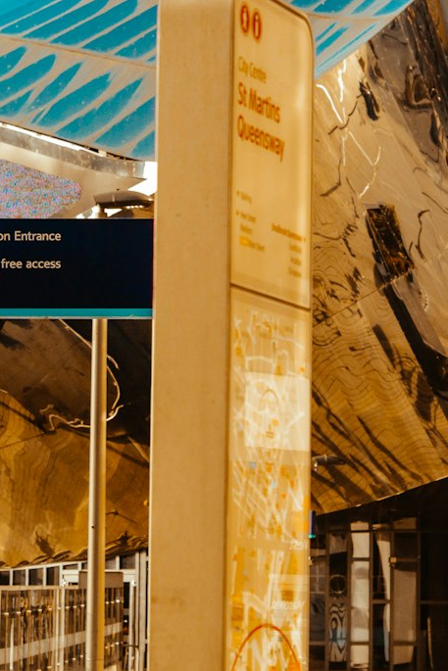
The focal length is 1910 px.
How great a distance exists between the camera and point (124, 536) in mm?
46482

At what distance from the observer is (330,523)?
46.0 metres

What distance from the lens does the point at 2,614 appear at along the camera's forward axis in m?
21.3

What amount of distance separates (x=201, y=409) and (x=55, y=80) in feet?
111

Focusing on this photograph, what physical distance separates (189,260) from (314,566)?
40.6 m

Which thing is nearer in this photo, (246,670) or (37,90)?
(246,670)

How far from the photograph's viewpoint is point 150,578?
4.93 m

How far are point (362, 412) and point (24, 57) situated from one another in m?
10.3

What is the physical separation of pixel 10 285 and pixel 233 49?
5.45 m

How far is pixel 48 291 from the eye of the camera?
10.1 metres

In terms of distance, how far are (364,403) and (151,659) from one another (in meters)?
32.3

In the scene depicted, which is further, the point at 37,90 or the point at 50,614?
the point at 37,90

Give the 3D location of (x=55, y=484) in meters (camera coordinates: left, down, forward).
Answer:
(3.91, 3.45, 44.38)

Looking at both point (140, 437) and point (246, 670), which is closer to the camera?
point (246, 670)

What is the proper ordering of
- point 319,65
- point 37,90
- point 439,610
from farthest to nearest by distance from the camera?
1. point 439,610
2. point 37,90
3. point 319,65

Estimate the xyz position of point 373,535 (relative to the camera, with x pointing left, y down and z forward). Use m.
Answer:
(-3.57, 4.79, 45.99)

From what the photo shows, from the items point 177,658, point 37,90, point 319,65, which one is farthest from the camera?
point 37,90

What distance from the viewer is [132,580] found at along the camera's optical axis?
4841 cm

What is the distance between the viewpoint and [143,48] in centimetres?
3901

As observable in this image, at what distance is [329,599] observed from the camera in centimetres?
4570

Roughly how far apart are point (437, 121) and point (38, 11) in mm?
15955

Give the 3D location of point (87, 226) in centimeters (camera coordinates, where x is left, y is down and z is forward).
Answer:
(72, -57, 1000)

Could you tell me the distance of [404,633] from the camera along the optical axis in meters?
45.6
